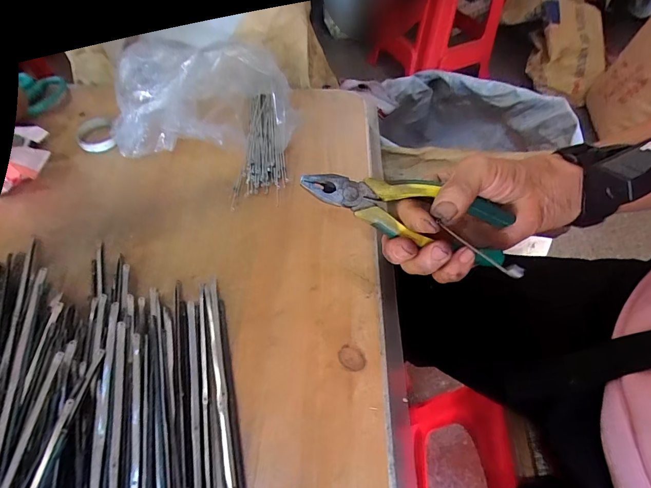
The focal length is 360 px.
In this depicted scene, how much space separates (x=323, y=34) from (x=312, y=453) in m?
1.846

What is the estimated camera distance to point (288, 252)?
0.317 metres

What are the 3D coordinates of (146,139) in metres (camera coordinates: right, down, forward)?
(-0.181, -0.105, 0.365)

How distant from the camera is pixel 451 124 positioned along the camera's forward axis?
75.0 centimetres

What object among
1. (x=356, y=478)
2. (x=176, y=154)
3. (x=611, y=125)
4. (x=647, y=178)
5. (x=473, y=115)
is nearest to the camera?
(x=356, y=478)

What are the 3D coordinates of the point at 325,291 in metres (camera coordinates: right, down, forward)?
(0.000, 0.039, 0.295)

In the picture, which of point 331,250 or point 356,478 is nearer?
point 356,478

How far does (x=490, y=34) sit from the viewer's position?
4.926 feet

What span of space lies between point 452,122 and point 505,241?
0.541m

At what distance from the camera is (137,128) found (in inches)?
13.91

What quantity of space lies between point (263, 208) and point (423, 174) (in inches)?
9.60

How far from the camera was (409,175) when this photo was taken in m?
0.486

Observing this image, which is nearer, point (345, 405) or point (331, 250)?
point (345, 405)

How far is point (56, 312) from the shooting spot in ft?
0.871

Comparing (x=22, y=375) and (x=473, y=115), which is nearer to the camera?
(x=22, y=375)

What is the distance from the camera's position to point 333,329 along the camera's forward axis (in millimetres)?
276

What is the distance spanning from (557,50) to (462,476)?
160.9 centimetres

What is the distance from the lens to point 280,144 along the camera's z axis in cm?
38.4

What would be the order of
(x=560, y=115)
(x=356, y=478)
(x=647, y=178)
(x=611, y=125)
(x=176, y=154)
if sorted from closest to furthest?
(x=356, y=478) → (x=647, y=178) → (x=176, y=154) → (x=560, y=115) → (x=611, y=125)

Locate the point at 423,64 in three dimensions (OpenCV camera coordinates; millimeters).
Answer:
(433, -793, 1594)

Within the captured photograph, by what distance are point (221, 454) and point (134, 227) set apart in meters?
0.209

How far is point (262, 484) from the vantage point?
218 millimetres

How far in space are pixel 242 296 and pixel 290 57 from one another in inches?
12.86
